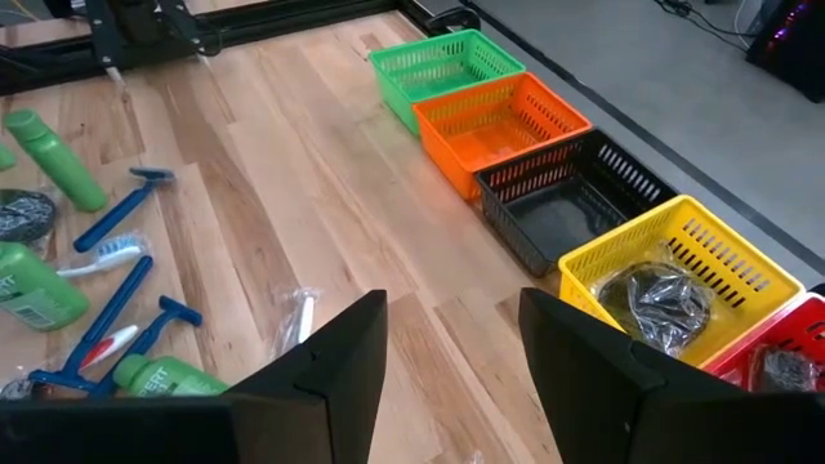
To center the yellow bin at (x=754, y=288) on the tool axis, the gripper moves 259 millimetres to the right and 104 millimetres down.
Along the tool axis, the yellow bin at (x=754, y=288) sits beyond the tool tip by 201 millimetres.
